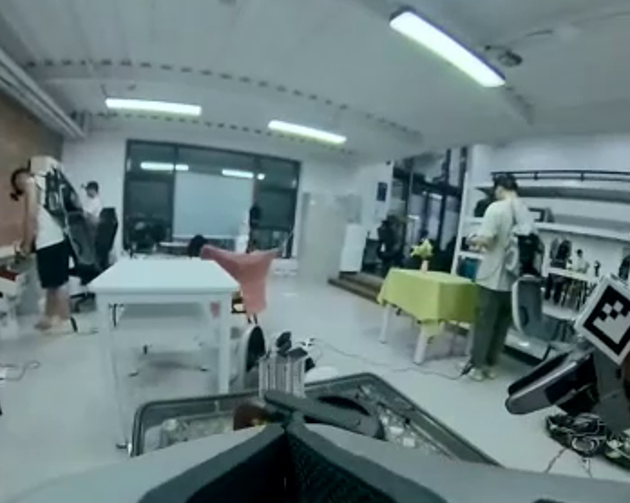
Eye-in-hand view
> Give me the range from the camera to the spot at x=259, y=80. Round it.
I'd estimate 316 centimetres.
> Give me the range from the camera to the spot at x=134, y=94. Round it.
I'd estimate 320 centimetres.
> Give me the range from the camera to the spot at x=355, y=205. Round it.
I'd estimate 571 centimetres.
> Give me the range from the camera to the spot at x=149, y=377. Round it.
I'd estimate 150 centimetres.
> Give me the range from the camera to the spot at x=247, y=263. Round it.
I'd estimate 209 centimetres.
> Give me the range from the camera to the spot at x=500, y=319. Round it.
I'd estimate 209 centimetres.
